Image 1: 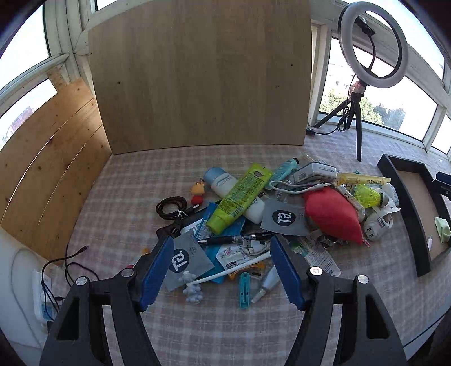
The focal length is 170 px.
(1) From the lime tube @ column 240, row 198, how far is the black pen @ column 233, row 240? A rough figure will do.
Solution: Close to 69 mm.
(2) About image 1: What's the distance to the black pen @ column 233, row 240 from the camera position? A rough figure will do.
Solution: Looks like 249 mm.
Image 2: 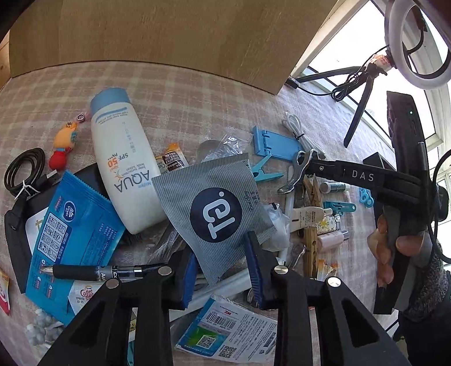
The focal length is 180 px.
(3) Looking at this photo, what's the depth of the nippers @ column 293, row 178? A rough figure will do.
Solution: The camera is 194 mm from the nippers @ column 293, row 178.
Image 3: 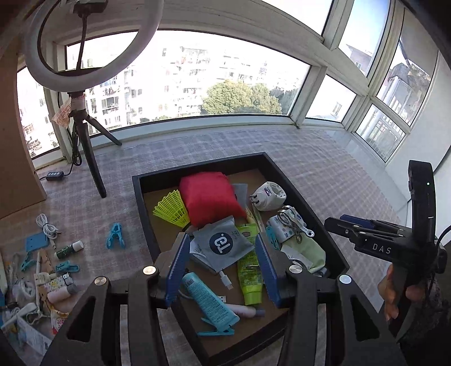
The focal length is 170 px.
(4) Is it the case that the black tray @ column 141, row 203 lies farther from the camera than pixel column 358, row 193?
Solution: no
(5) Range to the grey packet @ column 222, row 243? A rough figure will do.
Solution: 268 mm, roughly.
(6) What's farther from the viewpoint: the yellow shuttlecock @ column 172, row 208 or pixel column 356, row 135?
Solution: Looks like pixel column 356, row 135.
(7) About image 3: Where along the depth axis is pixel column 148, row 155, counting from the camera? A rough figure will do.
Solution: Somewhere near 407 mm.
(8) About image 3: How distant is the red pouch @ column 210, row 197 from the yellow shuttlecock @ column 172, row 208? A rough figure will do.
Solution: 69 mm
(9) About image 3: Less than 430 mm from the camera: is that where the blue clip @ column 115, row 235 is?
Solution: yes
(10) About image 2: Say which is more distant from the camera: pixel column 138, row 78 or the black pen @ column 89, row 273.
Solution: Pixel column 138, row 78, I'd say.
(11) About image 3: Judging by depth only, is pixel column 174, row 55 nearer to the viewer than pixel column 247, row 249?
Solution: no
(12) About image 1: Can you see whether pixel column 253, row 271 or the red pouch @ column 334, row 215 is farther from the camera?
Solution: Pixel column 253, row 271 is deeper.
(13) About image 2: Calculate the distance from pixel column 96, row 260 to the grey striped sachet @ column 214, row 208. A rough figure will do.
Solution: Around 97 mm.
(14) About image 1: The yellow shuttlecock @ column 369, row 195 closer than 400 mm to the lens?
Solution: yes
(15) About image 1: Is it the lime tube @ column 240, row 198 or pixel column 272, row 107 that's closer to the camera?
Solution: Should be the lime tube @ column 240, row 198.
